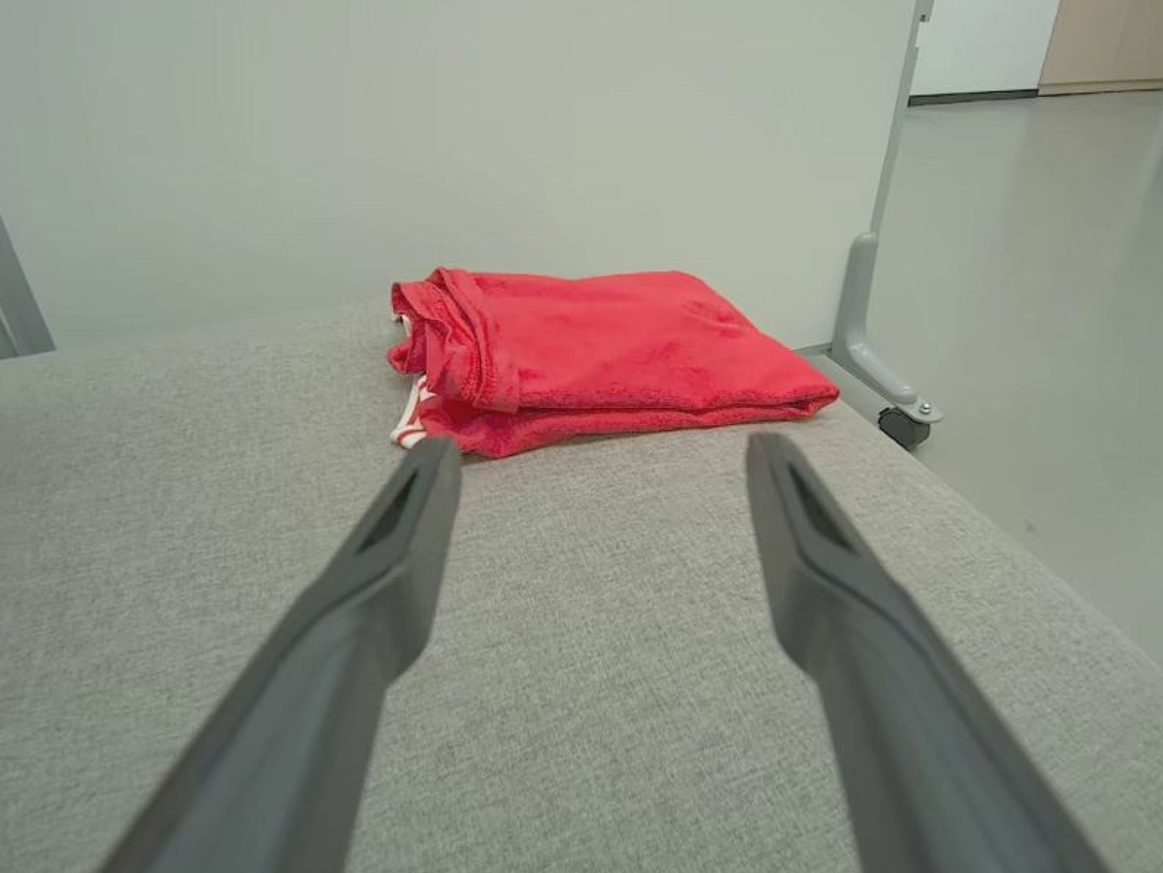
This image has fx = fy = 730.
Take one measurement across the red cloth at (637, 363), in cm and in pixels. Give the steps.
Actual size: about 21.9 cm
Opposite edges: (390, 361), (811, 366)
Size in pixels = sqrt((811 - 390)^2 + (366 - 361)^2) = 421 px
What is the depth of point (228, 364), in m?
0.397
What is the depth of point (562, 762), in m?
0.208
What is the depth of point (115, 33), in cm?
58.6
